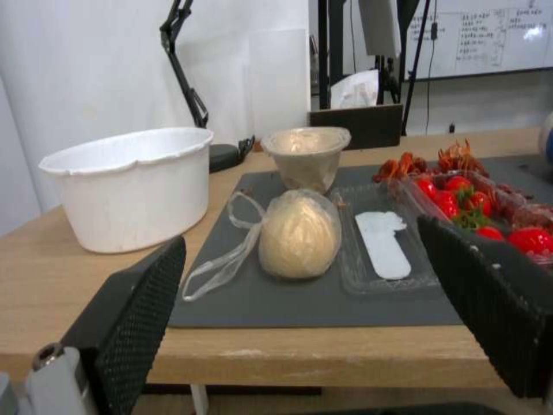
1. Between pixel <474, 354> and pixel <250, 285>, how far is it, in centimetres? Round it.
Just about 19 centimetres.
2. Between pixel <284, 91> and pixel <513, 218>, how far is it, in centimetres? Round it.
Just about 56 centimetres.
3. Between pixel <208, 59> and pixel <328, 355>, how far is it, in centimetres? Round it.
Just about 74 centimetres.
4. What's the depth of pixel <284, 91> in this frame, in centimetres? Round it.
Close to 75 centimetres.
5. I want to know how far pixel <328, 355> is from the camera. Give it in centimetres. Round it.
I'd say 21 centimetres.
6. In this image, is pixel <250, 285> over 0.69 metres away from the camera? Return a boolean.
false
